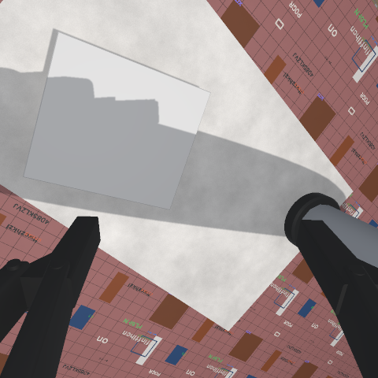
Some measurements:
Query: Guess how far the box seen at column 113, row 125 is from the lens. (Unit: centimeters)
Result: 32.7
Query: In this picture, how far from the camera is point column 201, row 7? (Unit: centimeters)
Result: 35.9
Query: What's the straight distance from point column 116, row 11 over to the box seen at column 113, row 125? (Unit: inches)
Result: 4.7
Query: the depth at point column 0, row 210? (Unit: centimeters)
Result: 34.7
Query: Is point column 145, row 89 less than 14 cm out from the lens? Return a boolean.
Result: False
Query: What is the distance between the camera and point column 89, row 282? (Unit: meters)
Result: 0.413
